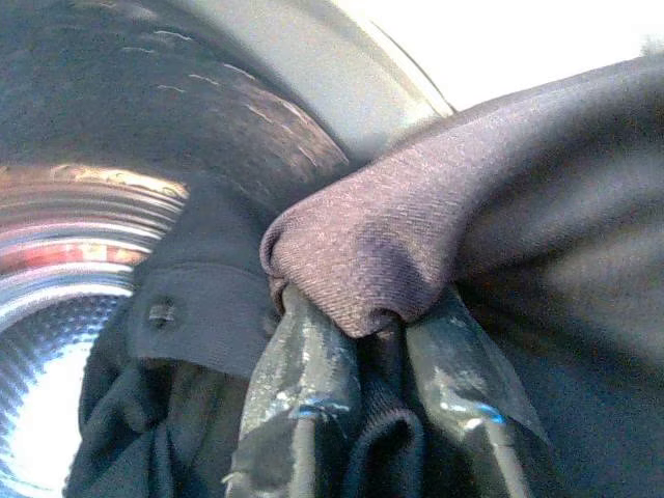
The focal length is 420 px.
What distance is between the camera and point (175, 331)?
0.353 feet

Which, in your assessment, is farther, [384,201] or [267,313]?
[267,313]

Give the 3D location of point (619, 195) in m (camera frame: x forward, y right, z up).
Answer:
(0.077, 0.053, 0.009)

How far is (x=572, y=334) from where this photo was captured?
0.278 feet

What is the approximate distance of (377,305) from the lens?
6.0 centimetres

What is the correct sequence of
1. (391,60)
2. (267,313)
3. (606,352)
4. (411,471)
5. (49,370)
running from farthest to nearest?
(49,370), (391,60), (267,313), (606,352), (411,471)

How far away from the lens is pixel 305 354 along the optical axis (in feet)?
0.191

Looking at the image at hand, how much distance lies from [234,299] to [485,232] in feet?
0.214

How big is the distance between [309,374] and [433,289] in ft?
0.073

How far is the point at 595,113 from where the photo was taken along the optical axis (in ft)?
0.229

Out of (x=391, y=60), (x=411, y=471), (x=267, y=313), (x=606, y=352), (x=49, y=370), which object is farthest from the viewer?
(x=49, y=370)

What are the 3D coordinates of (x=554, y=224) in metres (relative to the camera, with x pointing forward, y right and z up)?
(0.075, 0.040, 0.004)

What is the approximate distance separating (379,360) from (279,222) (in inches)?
1.08

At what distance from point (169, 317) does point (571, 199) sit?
0.321ft

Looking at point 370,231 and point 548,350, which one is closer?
point 370,231

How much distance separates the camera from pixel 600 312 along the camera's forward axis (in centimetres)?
8.2

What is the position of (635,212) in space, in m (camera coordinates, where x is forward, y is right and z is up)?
(0.078, 0.056, 0.006)

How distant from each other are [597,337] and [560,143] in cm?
4.1

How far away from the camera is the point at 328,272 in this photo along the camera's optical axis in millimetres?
62

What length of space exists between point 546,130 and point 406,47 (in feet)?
0.492

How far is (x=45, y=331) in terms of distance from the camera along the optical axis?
47.2cm

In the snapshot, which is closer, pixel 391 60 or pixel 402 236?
pixel 402 236

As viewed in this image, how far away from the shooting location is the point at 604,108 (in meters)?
0.070
